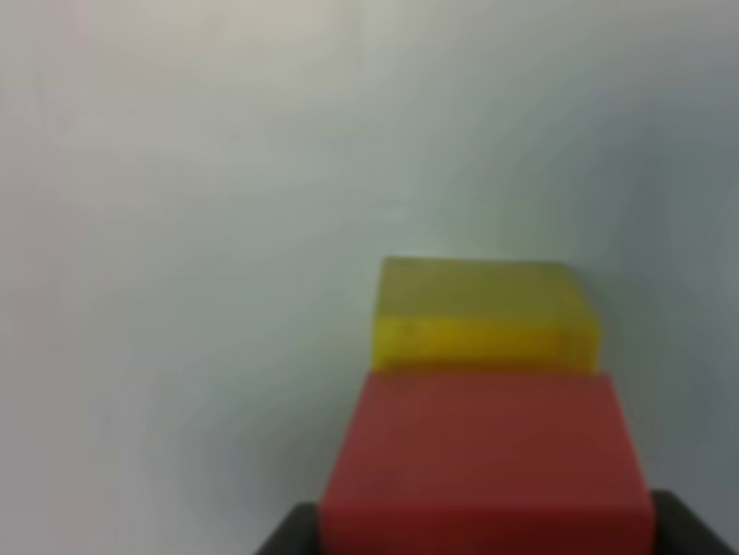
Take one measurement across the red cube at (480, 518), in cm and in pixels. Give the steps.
Real span ≈ 4.3 cm
Edges: (320, 518), (653, 518)
Span in pixels = 653 − 320 = 333 px
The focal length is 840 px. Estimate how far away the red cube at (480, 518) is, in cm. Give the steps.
Depth = focal length × real span / span in pixels = 840 × 4.3 / 333 = 10.8 cm
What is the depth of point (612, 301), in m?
0.188
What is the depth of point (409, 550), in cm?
11.0
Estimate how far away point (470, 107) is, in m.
0.173
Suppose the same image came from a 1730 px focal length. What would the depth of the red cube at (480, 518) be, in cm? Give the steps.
Depth = focal length × real span / span in pixels = 1730 × 4.3 / 333 = 22.3 cm
